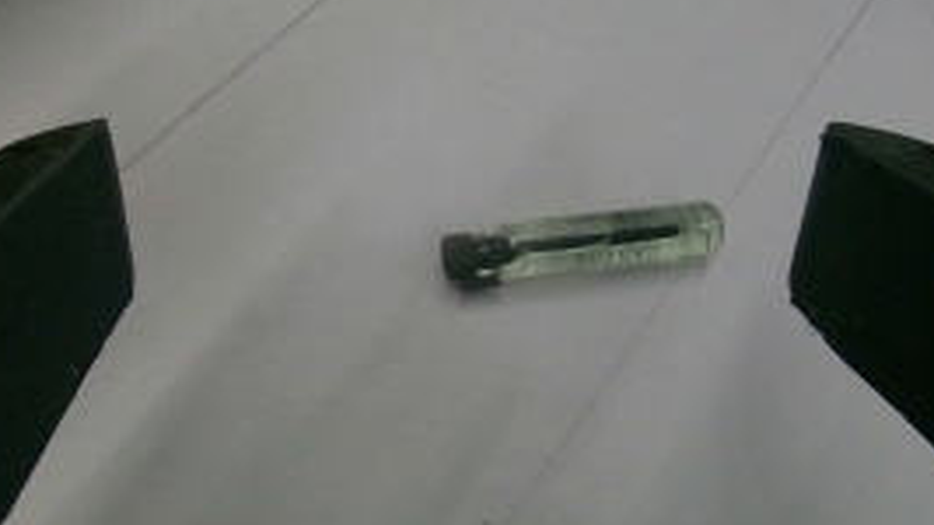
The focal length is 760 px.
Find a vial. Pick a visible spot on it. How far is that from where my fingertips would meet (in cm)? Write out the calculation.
Where the fingertips would meet: at (446, 191), depth: about 10.8 cm
Vial: at (620, 239), depth: about 13.8 cm
Forward = object depth - fingertip depth = 13.8 - 10.8 = 3.0 cm
Right of the fingertips: about 3.3 cm
Down from the fingertips: about 0.7 cm
Total distance = sqrt(forward^2 + right^2 + down^2) = sqrt(3.0^2 + 3.3^2 + 0.7^2) = 4.5 cm
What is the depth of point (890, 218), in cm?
7.9
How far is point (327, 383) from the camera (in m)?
0.13
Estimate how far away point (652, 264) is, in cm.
14.6
